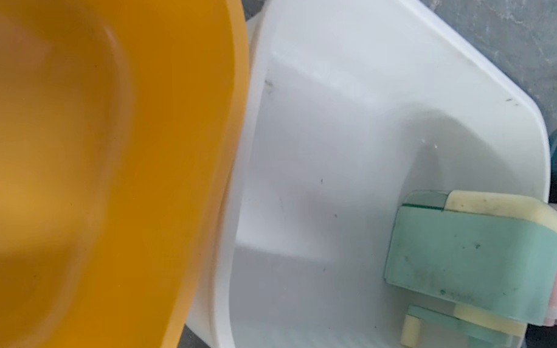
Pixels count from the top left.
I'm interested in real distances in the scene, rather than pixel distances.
Q1. The point at 439,303 is how far from the point at 360,131?
A1. 117 mm

Q2. Which object, the point at 71,180 or the point at 439,303, has more distance to the camera?
A2. the point at 439,303

Q3. What's the depth to the point at 360,131?
A3. 271 mm

Q4. closer one? the point at 296,333 / the point at 374,19
A4. the point at 374,19

